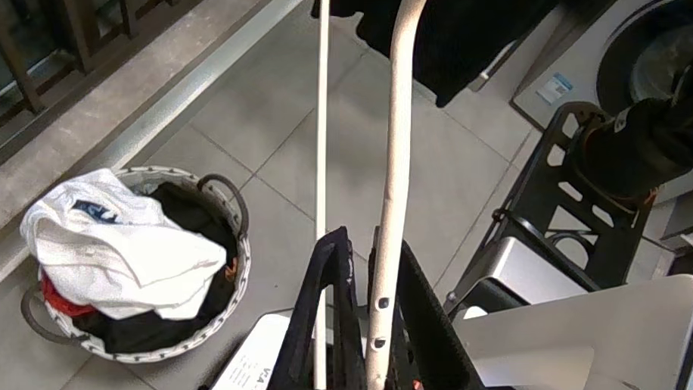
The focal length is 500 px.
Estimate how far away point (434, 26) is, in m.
0.813
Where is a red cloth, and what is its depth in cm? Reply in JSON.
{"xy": [64, 306], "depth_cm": 83.2}
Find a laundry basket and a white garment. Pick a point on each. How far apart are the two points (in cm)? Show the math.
Laundry basket: at (142, 179), depth: about 93.8 cm
White garment: at (128, 264), depth: about 78.1 cm
Gap across the image: about 16.4 cm
Depth gap = 93.8 - 78.1 = 15.7 cm
Straight-line distance = sqrt(gap across the image^2 + depth gap^2) = sqrt(16.4^2 + 15.7^2) = 22.7 cm
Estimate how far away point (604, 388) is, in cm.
24.8
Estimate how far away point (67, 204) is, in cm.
75.7
